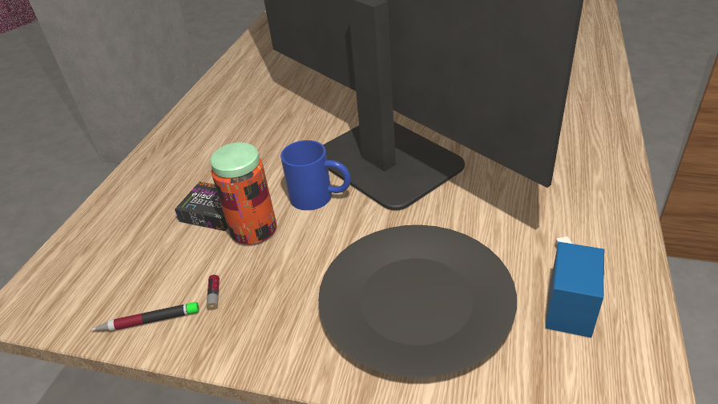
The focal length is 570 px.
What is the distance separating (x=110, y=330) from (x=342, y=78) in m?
0.51

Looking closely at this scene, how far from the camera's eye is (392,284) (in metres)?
0.74

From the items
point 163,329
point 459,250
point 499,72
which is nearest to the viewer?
point 499,72

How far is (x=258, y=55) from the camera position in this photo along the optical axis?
1309 mm

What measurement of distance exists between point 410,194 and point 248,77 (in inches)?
21.49

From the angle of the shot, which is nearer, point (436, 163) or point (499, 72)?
point (499, 72)

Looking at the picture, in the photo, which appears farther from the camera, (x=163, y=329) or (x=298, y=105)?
(x=298, y=105)

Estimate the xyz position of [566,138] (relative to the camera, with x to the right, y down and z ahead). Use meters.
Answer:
(0.352, -0.108, 0.965)

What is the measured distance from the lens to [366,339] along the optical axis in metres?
0.67

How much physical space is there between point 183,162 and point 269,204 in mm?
278

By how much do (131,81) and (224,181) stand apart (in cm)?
145.5

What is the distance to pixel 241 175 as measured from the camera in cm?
74.7

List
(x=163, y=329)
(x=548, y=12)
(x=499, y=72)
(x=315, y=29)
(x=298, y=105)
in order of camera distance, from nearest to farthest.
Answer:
(x=548, y=12) < (x=499, y=72) < (x=163, y=329) < (x=315, y=29) < (x=298, y=105)

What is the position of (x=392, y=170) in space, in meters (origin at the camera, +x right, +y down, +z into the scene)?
(0.054, -0.051, 0.918)

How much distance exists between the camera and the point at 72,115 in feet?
8.24

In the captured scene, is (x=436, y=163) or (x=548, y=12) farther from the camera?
(x=436, y=163)

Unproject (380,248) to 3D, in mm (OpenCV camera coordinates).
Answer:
(29, 64, 782)

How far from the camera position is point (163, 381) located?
2.236 feet

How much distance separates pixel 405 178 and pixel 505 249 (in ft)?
0.67

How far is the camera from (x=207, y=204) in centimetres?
86.2

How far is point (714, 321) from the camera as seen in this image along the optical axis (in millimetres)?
1432

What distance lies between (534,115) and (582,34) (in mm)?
719

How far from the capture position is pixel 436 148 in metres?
0.95
